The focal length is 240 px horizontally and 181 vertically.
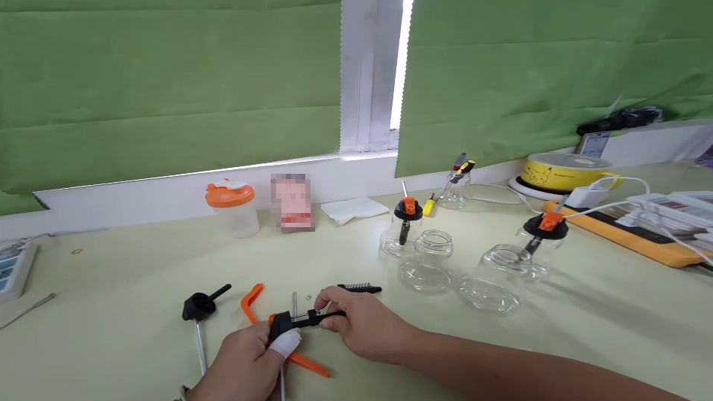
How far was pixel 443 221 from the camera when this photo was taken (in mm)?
564

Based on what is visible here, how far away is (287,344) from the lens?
0.250 metres

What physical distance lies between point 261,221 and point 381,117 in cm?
45.4

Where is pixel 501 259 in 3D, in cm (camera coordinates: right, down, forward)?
(16.9, 9.3, 32.6)

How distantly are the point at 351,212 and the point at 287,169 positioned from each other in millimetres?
205

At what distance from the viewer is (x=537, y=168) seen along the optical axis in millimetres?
682

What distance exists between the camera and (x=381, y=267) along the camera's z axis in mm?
424

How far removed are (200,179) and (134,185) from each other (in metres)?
0.139

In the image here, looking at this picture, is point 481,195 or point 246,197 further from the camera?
point 481,195

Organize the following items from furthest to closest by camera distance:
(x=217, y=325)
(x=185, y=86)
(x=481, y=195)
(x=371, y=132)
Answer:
(x=481, y=195), (x=371, y=132), (x=185, y=86), (x=217, y=325)

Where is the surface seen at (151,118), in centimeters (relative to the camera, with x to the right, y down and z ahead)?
(-37.7, -20.4, 38.1)

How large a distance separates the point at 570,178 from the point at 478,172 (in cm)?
18.6

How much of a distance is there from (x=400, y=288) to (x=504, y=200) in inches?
17.50

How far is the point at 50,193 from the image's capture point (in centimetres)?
40.7

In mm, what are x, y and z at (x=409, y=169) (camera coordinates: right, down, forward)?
(133, -110, 658)

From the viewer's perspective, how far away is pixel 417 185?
2.218ft

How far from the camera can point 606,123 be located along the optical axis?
0.800 meters

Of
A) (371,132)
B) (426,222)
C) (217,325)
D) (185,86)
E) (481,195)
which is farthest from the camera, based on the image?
(481,195)

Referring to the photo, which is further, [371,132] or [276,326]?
[371,132]

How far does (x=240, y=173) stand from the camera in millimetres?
499

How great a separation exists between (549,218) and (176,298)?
1.791 feet

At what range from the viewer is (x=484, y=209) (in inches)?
24.75

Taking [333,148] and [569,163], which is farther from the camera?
[569,163]
